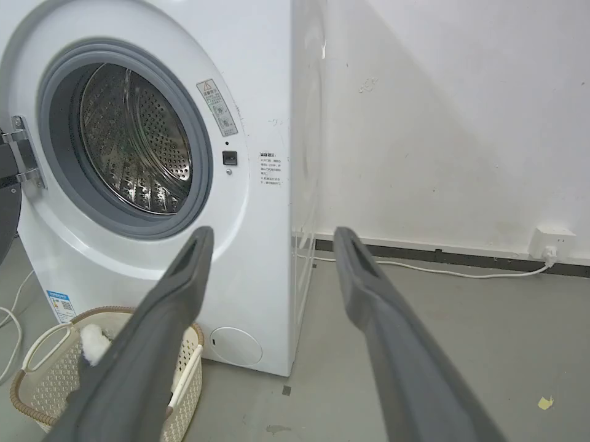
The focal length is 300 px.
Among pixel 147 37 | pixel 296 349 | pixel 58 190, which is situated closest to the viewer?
pixel 147 37

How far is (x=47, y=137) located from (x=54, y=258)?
26.9 centimetres

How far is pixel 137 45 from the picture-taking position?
0.40 m

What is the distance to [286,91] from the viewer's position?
0.38m

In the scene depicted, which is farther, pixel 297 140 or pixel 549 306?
pixel 549 306

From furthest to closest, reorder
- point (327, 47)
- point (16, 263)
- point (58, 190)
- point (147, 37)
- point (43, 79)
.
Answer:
point (16, 263) > point (327, 47) > point (58, 190) > point (43, 79) > point (147, 37)

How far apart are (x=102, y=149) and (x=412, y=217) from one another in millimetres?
880

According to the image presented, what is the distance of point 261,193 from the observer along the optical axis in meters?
0.44

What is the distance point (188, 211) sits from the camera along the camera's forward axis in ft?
1.64

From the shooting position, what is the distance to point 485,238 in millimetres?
974

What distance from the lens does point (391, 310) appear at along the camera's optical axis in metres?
0.08

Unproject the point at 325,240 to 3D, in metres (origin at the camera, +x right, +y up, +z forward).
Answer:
(0.103, -0.066, 1.058)

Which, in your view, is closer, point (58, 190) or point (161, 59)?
point (161, 59)

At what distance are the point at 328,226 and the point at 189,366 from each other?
666 millimetres

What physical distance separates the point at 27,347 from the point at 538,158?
142.4 cm

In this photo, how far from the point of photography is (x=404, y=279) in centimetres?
96.3

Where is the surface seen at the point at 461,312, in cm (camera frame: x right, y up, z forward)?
(44.1, -24.5, 84.0)

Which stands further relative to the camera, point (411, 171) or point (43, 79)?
point (411, 171)

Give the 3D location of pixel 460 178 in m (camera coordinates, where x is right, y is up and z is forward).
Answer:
(0.474, 0.122, 0.910)

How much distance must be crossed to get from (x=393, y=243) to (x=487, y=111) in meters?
0.45

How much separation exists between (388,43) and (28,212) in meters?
0.93

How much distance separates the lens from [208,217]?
503 mm

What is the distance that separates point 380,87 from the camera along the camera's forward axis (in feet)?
2.75
